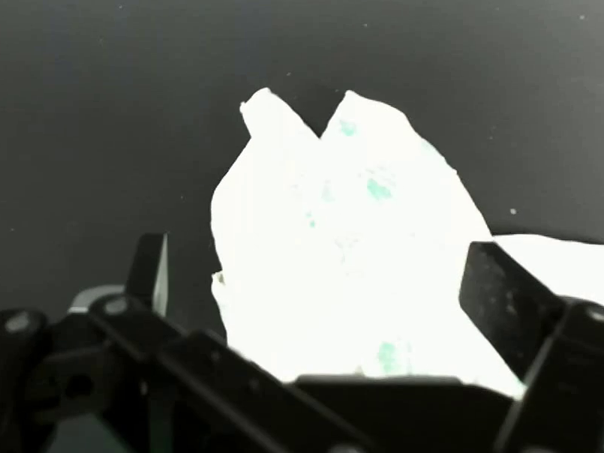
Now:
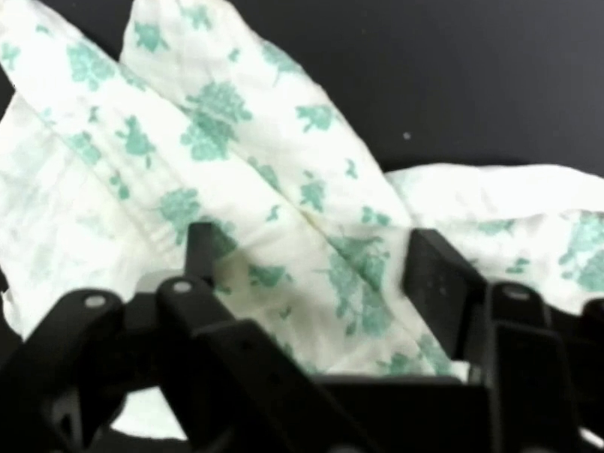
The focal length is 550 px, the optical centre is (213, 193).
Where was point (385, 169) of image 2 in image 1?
[493, 233]
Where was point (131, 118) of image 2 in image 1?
[324, 176]
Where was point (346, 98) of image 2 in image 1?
[471, 181]
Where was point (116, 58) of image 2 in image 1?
[319, 137]
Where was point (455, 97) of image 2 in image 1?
[552, 189]
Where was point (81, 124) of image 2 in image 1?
[291, 175]
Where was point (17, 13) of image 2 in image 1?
[260, 101]
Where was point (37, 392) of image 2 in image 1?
on the gripper
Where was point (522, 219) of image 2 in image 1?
[592, 281]
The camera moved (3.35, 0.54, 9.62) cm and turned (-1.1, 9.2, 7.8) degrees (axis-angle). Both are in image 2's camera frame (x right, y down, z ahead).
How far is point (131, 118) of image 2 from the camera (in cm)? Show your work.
Match in image 1: (324, 176)
Lens distortion: small
Without the rotation = (324, 176) rotated by (1.1, -9.2, -7.8) degrees = (231, 157)
Shift in x = 231 - 131 = 100 px
Pixels from centre = 231 - 213 = 18 px
Depth = (focal length * move right - pixels from centre * move ahead) / shift = (550 * 3.35 - 18 * 9.62) / 100 = (1842.5 - 173.16) / 100 = 1669.34 / 100 = 16.7 cm
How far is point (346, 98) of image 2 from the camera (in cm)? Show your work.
Match in image 1: (471, 181)
Lens distortion: small
Without the rotation = (471, 181) rotated by (1.1, -9.2, -7.8) degrees = (366, 144)
Shift in y = 144 - 98 = 46 px
Pixels from centre = 144 - 193 = -49 px
Depth = (focal length * move down - pixels from centre * move ahead) / shift = (550 * 0.54 - (-49) * 9.62) / 46 = (297 - (-471.38)) / 46 = 768.38 / 46 = 16.7 cm
